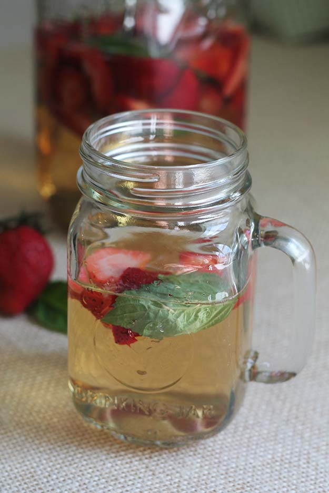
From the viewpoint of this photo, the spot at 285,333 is 58.2 centimetres away.
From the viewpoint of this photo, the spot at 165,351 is 47.3 centimetres away.
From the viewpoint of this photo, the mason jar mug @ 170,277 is 46.8 centimetres away.
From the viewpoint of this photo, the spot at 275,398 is 53.4 centimetres away.
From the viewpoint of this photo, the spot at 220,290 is 47.2 centimetres away.
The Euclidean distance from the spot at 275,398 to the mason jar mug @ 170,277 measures 10.0 centimetres.
